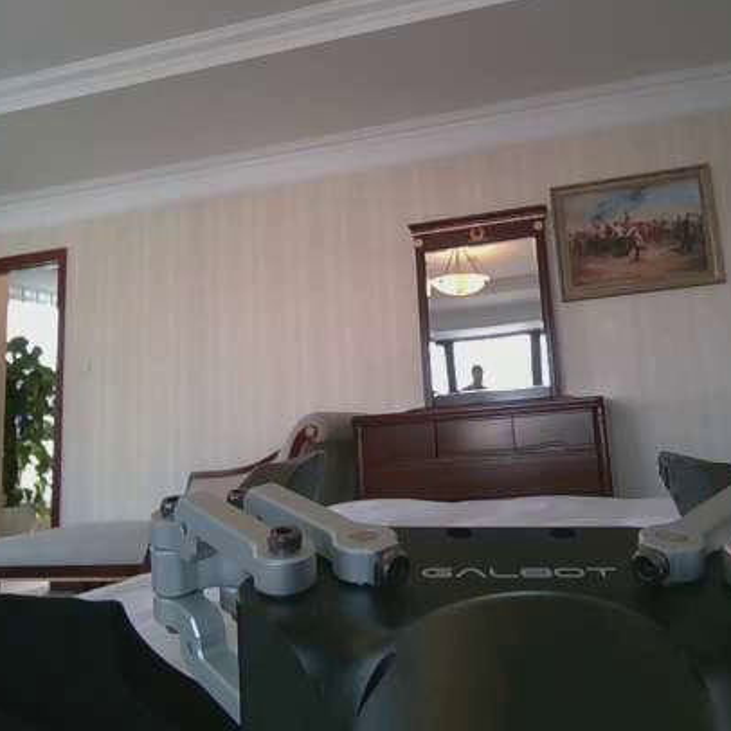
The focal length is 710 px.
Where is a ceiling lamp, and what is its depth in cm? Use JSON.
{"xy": [461, 279], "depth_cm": 360.7}
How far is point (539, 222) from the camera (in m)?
3.54
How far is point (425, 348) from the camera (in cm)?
359.0
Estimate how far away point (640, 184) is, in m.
3.48
